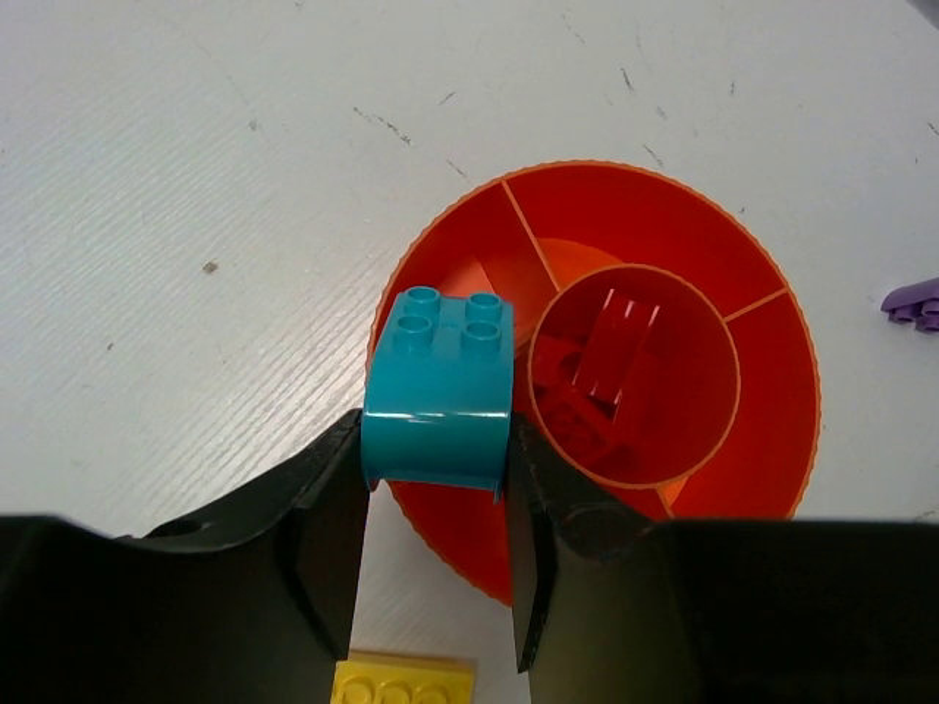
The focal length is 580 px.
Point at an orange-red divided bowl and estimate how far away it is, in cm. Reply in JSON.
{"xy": [666, 374], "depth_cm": 18.2}
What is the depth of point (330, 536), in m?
0.097
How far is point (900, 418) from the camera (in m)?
0.295
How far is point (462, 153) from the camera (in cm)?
28.8
